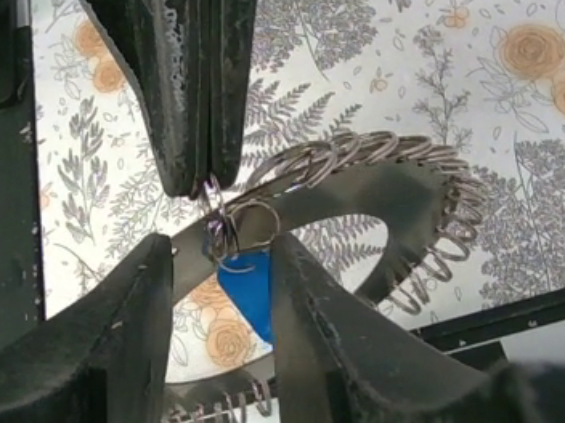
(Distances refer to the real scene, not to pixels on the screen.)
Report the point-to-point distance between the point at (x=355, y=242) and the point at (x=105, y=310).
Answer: 0.321 m.
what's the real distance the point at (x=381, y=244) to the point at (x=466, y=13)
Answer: 0.165 m.
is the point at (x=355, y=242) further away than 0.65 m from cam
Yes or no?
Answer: No.
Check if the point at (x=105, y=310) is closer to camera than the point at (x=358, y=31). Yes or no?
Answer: Yes.
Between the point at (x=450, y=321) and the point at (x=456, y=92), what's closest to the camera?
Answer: The point at (x=450, y=321).
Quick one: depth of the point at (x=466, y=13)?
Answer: 0.451 m.
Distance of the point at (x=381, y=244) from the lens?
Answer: 0.409 m.
